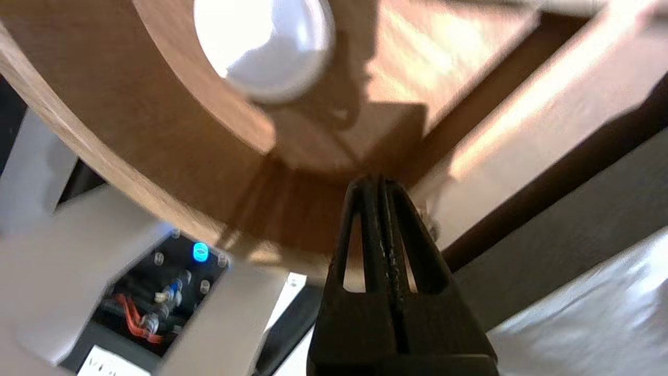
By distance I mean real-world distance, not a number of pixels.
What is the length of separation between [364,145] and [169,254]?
23.1 cm

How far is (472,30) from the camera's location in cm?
22.5

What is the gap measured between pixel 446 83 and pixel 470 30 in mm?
37

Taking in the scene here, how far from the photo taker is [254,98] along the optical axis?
24.0 cm

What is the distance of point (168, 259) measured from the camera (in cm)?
34.3

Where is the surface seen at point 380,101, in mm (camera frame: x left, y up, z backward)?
(-33, 64, -240)

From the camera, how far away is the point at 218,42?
0.752 ft

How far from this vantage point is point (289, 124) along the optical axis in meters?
0.248

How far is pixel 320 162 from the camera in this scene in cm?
26.0

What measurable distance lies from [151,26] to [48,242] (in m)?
0.150

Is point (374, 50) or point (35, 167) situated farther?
point (35, 167)

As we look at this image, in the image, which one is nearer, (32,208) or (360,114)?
(360,114)

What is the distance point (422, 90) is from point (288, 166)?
114mm

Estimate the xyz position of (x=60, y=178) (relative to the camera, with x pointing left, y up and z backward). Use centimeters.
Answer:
(26.1, 1.2, -31.8)

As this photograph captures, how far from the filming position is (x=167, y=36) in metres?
0.226

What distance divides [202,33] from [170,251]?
0.216 meters

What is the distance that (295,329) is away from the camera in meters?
0.370

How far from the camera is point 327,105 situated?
23.9 cm

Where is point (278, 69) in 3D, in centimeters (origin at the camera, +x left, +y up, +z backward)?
(3.9, 8.4, -23.3)

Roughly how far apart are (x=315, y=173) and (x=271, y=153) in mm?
37
